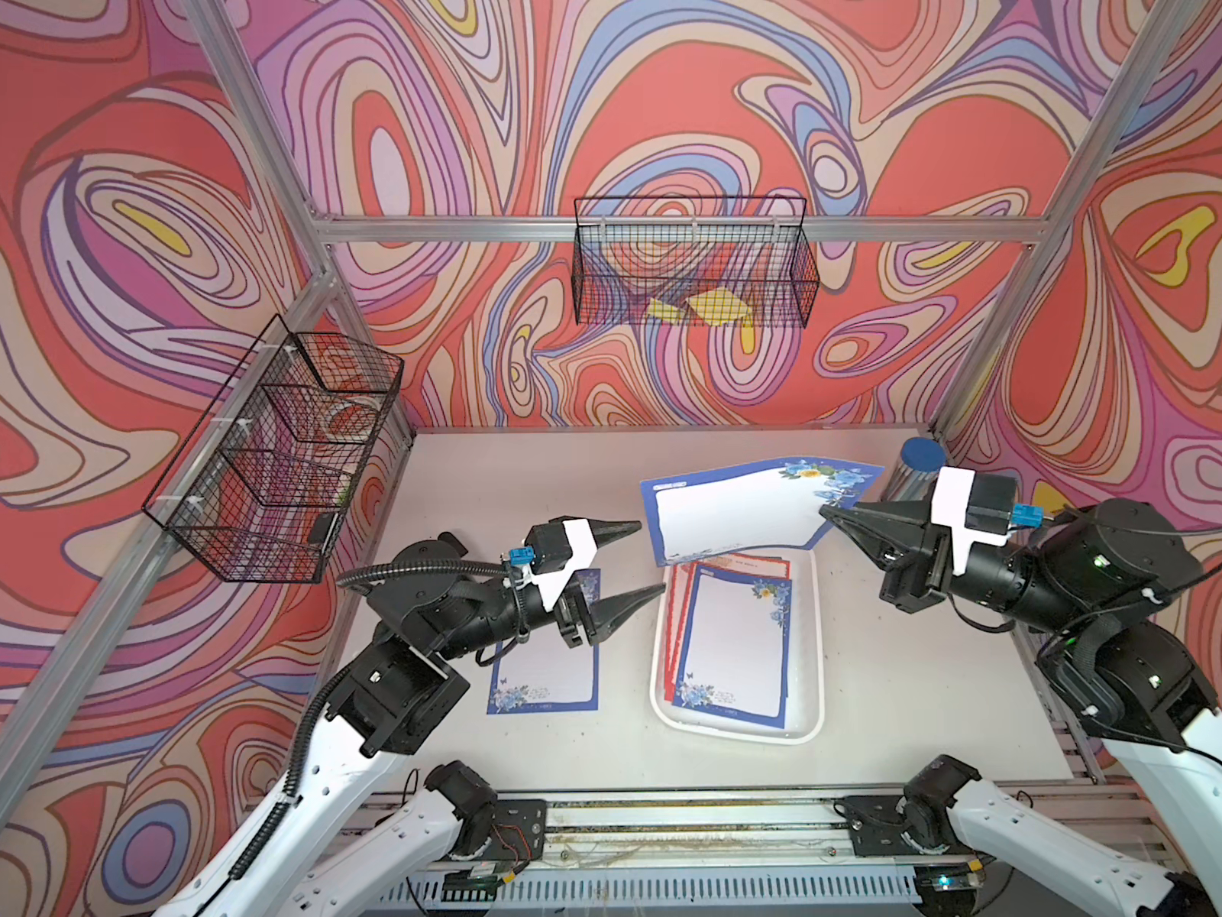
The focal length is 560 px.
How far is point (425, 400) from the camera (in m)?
1.211
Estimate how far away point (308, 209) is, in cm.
86.9
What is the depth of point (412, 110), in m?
0.802
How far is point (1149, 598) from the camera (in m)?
0.356
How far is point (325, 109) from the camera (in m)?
0.791
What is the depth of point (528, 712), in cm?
85.0
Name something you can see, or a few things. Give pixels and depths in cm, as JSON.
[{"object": "aluminium frame rail", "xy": [327, 228], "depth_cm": 89.0}, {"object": "yellow sticky note", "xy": [716, 306], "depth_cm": 92.6}]
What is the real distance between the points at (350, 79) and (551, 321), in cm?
44.8
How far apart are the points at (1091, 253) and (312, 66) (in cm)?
114.8
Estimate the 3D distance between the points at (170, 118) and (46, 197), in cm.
22.2
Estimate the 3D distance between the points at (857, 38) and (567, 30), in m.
0.389
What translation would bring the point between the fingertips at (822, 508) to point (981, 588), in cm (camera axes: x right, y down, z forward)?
10.9, 6.0, -4.5
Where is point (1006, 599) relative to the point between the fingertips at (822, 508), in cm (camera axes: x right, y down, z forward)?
13.5, 7.0, -3.5
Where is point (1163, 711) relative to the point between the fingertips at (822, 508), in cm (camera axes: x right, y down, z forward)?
20.4, 13.4, -9.5
